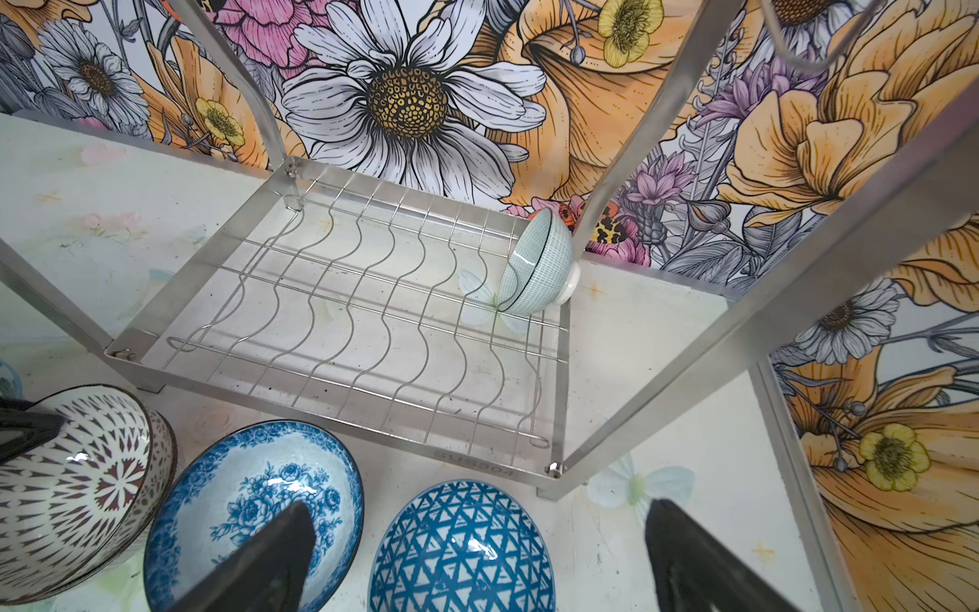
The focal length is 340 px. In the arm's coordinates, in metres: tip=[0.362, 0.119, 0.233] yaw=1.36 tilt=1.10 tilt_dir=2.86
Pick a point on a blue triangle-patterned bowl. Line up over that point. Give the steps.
Blue triangle-patterned bowl: at (460, 551)
Going straight down, the gripper lands at: (442, 560)
Offset right in the picture ≈ 0.012 m
Offset up in the picture ≈ 0.005 m
Picture right, in the arm's axes = (cos(yaw), sin(yaw)) = (cos(1.36), sin(1.36)) = (0.209, 0.978)
Picture up, in the arm's axes = (-sin(yaw), cos(yaw)) = (-0.978, 0.209)
Move = offset right × picture right + offset up × picture up = 0.012 × (0.209, 0.978) + 0.005 × (-0.978, 0.209) = (-0.002, 0.013) m
New position = tip + move = (0.362, 0.119) + (-0.002, 0.013) = (0.360, 0.132) m
Length of the move = √((-0.002)² + 0.013²) = 0.013 m
Already lined up (within 0.02 m)? 0.013 < 0.02, so yes
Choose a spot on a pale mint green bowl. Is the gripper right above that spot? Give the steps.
Pale mint green bowl: at (538, 265)
Going straight down, the gripper lands at: (442, 560)
Offset right in the picture ≈ 0.072 m
Offset up in the picture ≈ 0.209 m
Picture right, in the arm's axes = (cos(yaw), sin(yaw)) = (cos(1.36), sin(1.36)) = (0.209, 0.978)
Picture up, in the arm's axes = (-sin(yaw), cos(yaw)) = (-0.978, 0.209)
Move = offset right × picture right + offset up × picture up = 0.072 × (0.209, 0.978) + 0.209 × (-0.978, 0.209) = (-0.189, 0.114) m
New position = tip + move = (0.362, 0.119) + (-0.189, 0.114) = (0.173, 0.233) m
Length of the move = √((-0.189)² + 0.114²) = 0.221 m
Lined up (within 0.02 m)? 0.221 ≥ 0.02, so no
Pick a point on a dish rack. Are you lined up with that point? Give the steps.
Dish rack: at (371, 317)
Going straight down, the gripper lands at: (442, 560)
Offset right in the picture ≈ -0.092 m
Offset up in the picture ≈ 0.221 m
Picture right, in the arm's axes = (cos(yaw), sin(yaw)) = (cos(1.36), sin(1.36)) = (0.209, 0.978)
Picture up, in the arm's axes = (-sin(yaw), cos(yaw)) = (-0.978, 0.209)
Move = offset right × picture right + offset up × picture up = -0.092 × (0.209, 0.978) + 0.221 × (-0.978, 0.209) = (-0.235, -0.044) m
New position = tip + move = (0.362, 0.119) + (-0.235, -0.044) = (0.127, 0.075) m
Length of the move = √((-0.235)² + (-0.044)²) = 0.239 m
Lined up (within 0.02 m)? 0.239 ≥ 0.02, so no
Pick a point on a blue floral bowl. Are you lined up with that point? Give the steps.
Blue floral bowl: at (254, 504)
Going straight down, the gripper lands at: (442, 560)
Offset right in the picture ≈ -0.139 m
Offset up in the picture ≈ 0.033 m
Picture right, in the arm's axes = (cos(yaw), sin(yaw)) = (cos(1.36), sin(1.36)) = (0.209, 0.978)
Picture up, in the arm's axes = (-sin(yaw), cos(yaw)) = (-0.978, 0.209)
Move = offset right × picture right + offset up × picture up = -0.139 × (0.209, 0.978) + 0.033 × (-0.978, 0.209) = (-0.061, -0.129) m
New position = tip + move = (0.362, 0.119) + (-0.061, -0.129) = (0.301, -0.010) m
Length of the move = √((-0.061)² + (-0.129)²) = 0.143 m
Lined up (within 0.02 m)? 0.143 ≥ 0.02, so no
